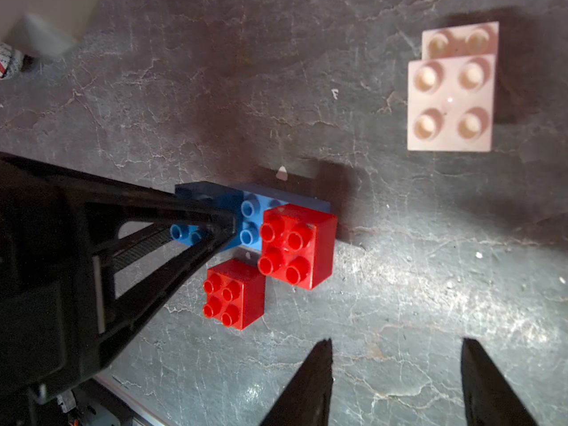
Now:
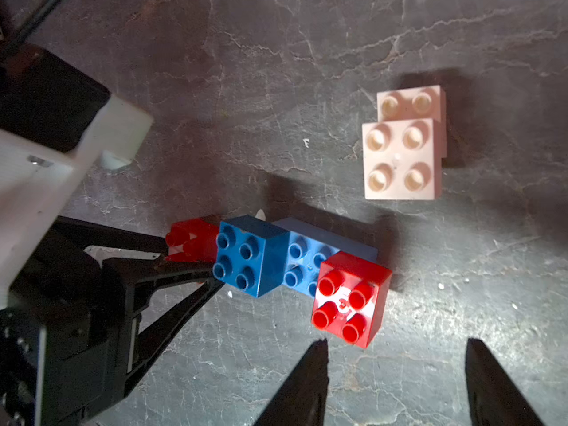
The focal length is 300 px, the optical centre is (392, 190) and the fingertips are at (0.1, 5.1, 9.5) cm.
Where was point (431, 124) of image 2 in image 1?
[492, 62]
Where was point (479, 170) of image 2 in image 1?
[533, 126]
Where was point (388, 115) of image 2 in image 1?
[435, 56]
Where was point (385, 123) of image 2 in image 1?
[437, 61]
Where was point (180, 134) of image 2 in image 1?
[197, 83]
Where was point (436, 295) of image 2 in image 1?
[473, 264]
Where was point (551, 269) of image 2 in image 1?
out of view
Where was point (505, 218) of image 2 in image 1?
[559, 182]
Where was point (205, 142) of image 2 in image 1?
[224, 93]
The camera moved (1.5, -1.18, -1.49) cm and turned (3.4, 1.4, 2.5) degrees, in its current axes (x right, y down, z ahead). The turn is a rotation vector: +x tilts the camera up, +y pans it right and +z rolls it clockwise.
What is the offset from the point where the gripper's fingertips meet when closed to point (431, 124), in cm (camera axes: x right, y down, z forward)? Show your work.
Same point in image 1: (492, 62)
Lens distortion: small
With the camera's turn undone = (492, 62) rotated by (-3.4, -1.4, -2.5) degrees = (477, 79)
Disparity in x = 477 - 431 = 46 px
Pixels from centre = 477 - 392 = 85 px
Depth = (focal length * move right - pixels from centre * move ahead) / disparity = (300 * 1.5 - 85 * (-1.49)) / 46 = (450 - (-126.65)) / 46 = 576.65 / 46 = 12.5 cm
Right of the camera: about 1.6 cm
Down from the camera: about -2.6 cm
From the fingertips = (right, down, depth) - fingertips = (1.6, -2.6, 12.5) - (0.1, 5.1, 9.5) = (1.5, -7.7, 3.0) cm
Would the fingertips close on that exact spot? no
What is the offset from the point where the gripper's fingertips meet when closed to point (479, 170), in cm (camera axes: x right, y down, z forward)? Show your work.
Same point in image 1: (533, 126)
Lens distortion: small
With the camera's turn undone = (533, 126) rotated by (-3.4, -1.4, -2.5) degrees = (520, 139)
Disparity in x = 520 - 479 = 41 px
Pixels from centre = 520 - 392 = 128 px
Depth = (focal length * move right - pixels from centre * move ahead) / disparity = (300 * 1.5 - 128 * (-1.49)) / 41 = (450 - (-190.72)) / 41 = 640.72 / 41 = 15.6 cm
Right of the camera = (x - centre x) * depth / focal length = (479 - 392) * 15.6 / 300 = 4.5 cm
Down from the camera = (y - centre y) * depth / focal length = (170 - 190) * 15.6 / 300 = -1.0 cm
From the fingertips = (right, down, depth) - fingertips = (4.5, -1.0, 15.6) - (0.1, 5.1, 9.5) = (4.4, -6.1, 6.1) cm
Would the fingertips close on that exact spot? no
